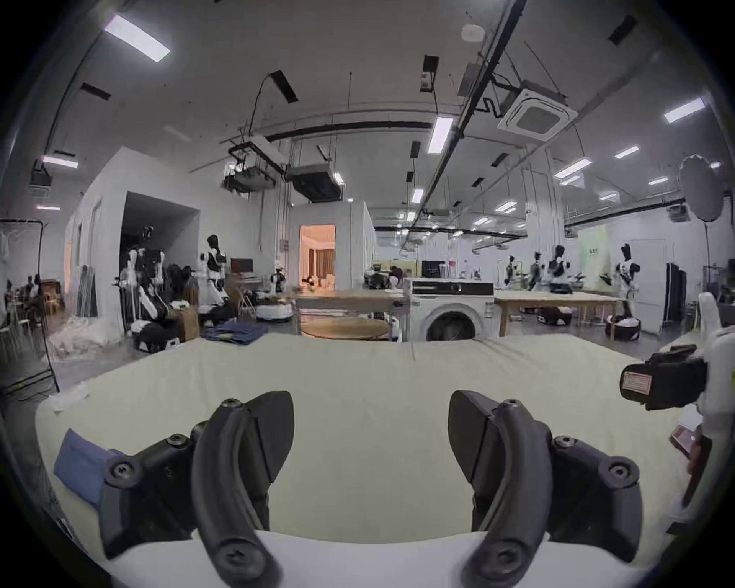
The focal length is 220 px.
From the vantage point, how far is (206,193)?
3.713m

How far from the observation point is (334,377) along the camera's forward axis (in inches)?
23.69

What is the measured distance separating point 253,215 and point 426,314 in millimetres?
6141

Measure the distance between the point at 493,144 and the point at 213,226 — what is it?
27.435 ft

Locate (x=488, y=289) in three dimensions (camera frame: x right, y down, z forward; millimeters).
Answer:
(803, -31, 1311)

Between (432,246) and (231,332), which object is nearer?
(231,332)

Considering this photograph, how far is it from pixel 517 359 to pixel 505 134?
7.147m

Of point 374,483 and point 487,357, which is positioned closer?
point 374,483

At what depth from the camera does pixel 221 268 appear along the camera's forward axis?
124.76 inches

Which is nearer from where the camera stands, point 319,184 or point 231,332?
point 231,332

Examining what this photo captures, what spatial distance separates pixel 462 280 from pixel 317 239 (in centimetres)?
615.9

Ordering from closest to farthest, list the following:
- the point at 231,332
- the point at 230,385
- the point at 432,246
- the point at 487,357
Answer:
the point at 230,385 → the point at 487,357 → the point at 231,332 → the point at 432,246

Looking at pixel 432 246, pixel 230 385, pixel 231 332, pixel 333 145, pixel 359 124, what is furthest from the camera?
pixel 432 246

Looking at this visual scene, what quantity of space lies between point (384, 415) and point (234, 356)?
57.8cm

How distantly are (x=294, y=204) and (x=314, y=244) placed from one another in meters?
1.503

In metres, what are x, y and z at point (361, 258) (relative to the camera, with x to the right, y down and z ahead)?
(-0.194, -1.053, 6.305)

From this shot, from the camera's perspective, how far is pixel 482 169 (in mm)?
7011

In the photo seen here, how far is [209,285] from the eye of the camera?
300.6cm

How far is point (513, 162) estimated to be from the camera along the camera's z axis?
5.911 metres

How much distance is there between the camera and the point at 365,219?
262.38 inches

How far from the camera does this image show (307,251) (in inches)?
271.60

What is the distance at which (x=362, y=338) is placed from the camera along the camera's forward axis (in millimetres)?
1522

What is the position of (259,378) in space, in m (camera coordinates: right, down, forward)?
(-0.309, 0.240, 0.546)
